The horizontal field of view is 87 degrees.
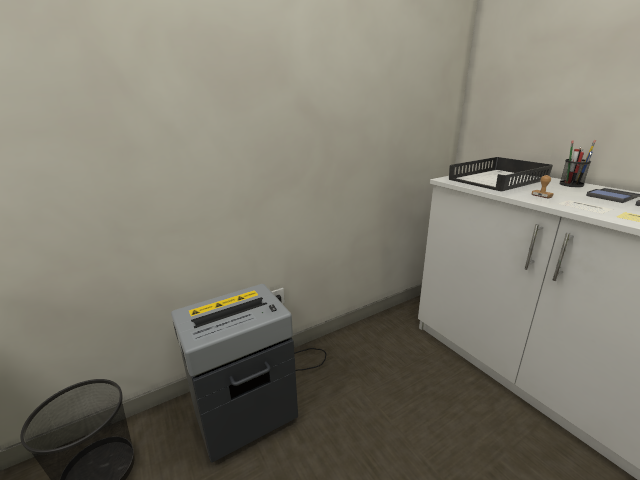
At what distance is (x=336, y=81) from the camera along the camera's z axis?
4.444 feet

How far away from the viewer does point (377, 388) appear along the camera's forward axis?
145.6cm

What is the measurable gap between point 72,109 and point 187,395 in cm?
115.3

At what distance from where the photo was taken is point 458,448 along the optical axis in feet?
3.946

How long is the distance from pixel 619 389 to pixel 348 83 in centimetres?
142.3

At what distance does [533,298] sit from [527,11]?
1211 mm

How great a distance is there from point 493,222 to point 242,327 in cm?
100.2

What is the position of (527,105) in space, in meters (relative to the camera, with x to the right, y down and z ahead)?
(0.935, -0.606, 1.515)

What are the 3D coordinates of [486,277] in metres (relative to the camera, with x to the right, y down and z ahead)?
(0.680, 0.153, 1.373)

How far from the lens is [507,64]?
154.9 centimetres

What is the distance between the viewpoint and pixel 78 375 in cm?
120.3

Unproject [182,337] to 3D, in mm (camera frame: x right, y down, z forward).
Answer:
(-420, 298, 1027)

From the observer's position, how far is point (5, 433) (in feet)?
3.742

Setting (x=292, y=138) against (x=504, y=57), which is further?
(x=504, y=57)

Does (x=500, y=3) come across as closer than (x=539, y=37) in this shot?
No

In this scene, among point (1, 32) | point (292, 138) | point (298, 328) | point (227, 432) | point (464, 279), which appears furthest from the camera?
point (298, 328)

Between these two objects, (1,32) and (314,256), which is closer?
(1,32)

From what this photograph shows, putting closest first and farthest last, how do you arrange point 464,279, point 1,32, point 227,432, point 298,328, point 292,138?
point 1,32 → point 227,432 → point 292,138 → point 464,279 → point 298,328

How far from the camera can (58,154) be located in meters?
0.972

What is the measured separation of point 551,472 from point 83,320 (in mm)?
1660

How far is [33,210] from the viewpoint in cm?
98.4

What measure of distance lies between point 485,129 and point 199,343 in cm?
164.0

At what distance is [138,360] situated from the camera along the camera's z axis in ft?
4.274
